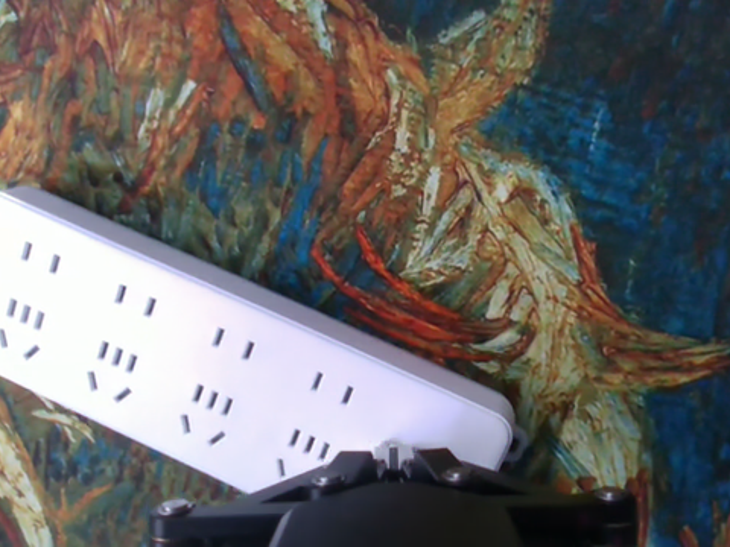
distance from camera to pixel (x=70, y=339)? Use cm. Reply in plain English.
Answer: The depth of pixel (x=70, y=339) is 28.0 centimetres.
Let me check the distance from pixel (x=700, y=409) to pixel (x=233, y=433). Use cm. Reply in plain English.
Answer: The straight-line distance between pixel (x=700, y=409) and pixel (x=233, y=433) is 20.6 centimetres.
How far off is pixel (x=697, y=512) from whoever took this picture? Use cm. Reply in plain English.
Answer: Looking through the camera, pixel (x=697, y=512) is about 25.6 centimetres away.
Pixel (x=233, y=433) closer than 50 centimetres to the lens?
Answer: Yep
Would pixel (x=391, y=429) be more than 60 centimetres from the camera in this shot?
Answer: Nope
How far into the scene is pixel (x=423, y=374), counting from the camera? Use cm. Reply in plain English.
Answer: Along the camera's viewing axis, pixel (x=423, y=374) is 25.0 centimetres out.
